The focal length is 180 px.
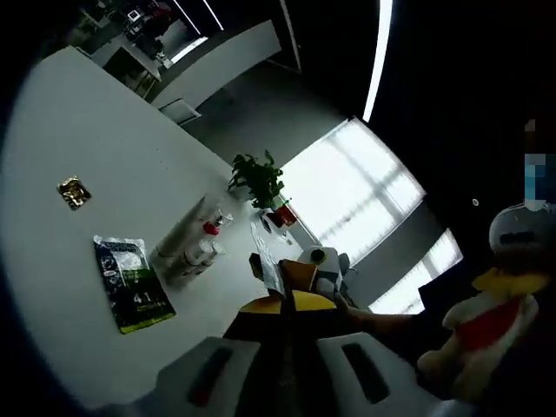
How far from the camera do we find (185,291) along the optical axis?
306 mm

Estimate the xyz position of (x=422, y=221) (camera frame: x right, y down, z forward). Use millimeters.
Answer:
(2125, 198, 2174)

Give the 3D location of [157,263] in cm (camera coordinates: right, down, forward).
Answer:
(-23.9, 10.7, 28.2)

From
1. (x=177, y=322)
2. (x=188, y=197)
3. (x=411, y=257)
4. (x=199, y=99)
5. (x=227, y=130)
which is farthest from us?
(x=227, y=130)

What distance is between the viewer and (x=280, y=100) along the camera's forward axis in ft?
9.579

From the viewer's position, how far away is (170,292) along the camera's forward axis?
0.888ft

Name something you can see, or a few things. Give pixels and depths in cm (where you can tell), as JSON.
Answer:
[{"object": "potted plant", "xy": [259, 180], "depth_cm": 106.6}, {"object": "white tube", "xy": [186, 229], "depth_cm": 26.9}, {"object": "green-and-black packet", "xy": [132, 284]}, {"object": "small gold sachet", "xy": [73, 193]}, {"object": "white table", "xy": [77, 130]}, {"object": "red band", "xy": [211, 228]}]

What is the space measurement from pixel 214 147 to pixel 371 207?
2.773 m

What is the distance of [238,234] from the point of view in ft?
2.534

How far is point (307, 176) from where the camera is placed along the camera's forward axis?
8.841ft

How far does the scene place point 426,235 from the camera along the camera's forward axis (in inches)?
83.63

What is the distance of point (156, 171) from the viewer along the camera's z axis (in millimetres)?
484

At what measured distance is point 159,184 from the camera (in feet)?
1.511

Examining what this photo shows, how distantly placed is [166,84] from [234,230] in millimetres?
2629

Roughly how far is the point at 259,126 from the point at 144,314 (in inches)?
123.13

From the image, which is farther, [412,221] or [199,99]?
[199,99]

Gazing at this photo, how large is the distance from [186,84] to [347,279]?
3.709 metres

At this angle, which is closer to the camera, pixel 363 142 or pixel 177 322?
pixel 177 322
